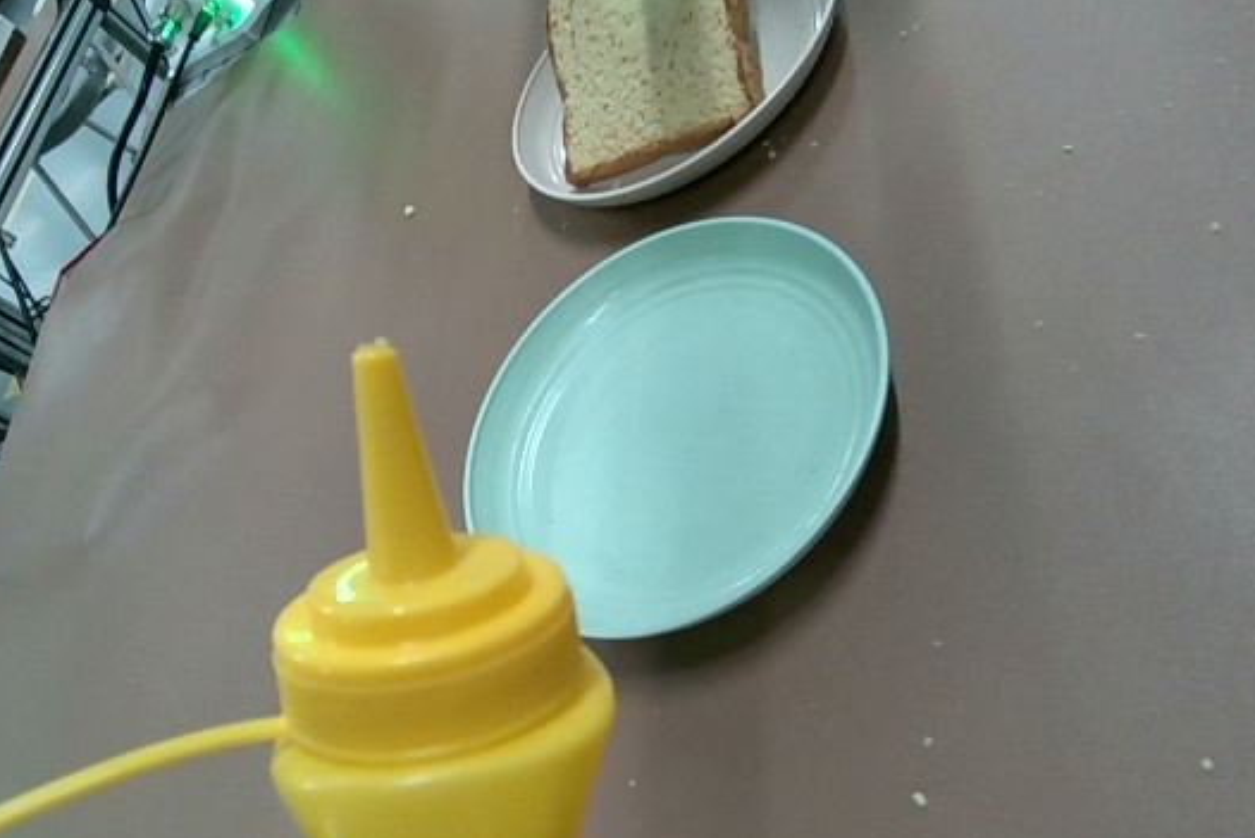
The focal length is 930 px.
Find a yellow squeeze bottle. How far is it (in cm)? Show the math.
Position in the image: (447, 703)
Edges: (278, 672), (602, 751)
Span in the image = sqrt((602 - 278)**2 + (751 - 672)**2) = 333 px
True span ~ 4.0 cm
Distance = focal length * true span / span in the image = 930 * 4.0 / 333 = 11.2 cm
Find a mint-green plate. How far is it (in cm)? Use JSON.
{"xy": [676, 430], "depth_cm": 40.3}
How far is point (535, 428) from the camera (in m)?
0.450
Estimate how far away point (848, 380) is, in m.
0.358
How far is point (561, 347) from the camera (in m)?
0.458
